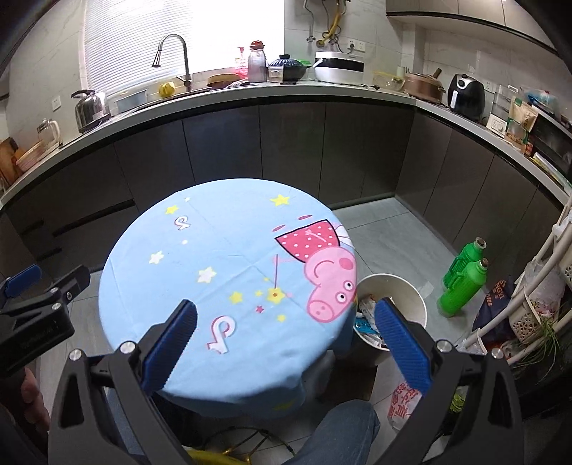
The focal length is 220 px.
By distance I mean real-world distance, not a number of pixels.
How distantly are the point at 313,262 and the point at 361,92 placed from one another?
1.022 m

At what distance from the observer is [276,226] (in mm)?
475

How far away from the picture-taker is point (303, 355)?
278 mm

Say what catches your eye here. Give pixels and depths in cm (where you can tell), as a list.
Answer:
- steel kettle (89, 109)
- pink cartoon pig (329, 279): 37.1 cm
- sink faucet (186, 59)
- cream round bin (411, 297): 46.4 cm
- trash (368, 315): 49.7 cm
- white tiered rack (519, 302)

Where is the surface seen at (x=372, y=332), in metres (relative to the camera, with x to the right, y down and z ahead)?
(0.206, 0.228, 0.467)

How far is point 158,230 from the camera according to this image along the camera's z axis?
1.544ft

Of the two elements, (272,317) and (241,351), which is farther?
(272,317)

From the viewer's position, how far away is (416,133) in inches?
45.44

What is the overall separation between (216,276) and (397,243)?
1.169 m

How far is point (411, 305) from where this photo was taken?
46.6 cm

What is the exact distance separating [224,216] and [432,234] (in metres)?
1.387

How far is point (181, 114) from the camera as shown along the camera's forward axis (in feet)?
2.414

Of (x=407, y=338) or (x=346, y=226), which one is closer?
(x=407, y=338)

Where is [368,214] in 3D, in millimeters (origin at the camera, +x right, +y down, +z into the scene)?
(553, -167, 1430)

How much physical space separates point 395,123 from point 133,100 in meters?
1.631

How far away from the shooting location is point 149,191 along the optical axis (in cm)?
89.2

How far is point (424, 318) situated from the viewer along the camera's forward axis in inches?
15.76

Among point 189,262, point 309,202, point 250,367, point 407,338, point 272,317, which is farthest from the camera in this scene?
point 309,202
